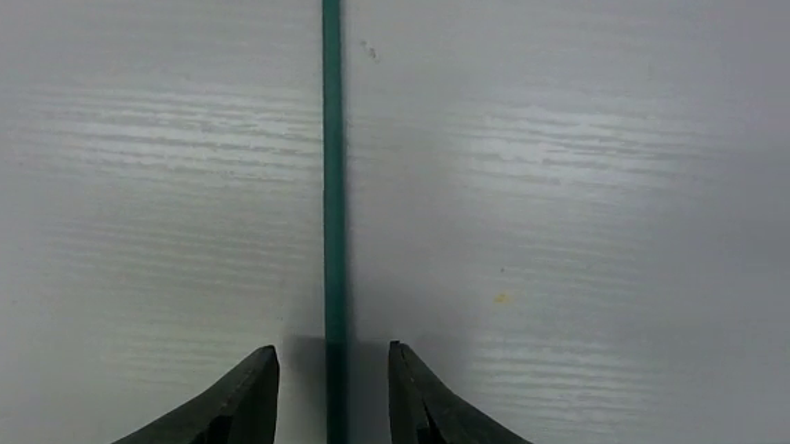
<question>Ignoring left-right and up-down, how far ahead of the fingers along the gripper's axis is the teal stick?</question>
<answer>6.5 centimeters.</answer>
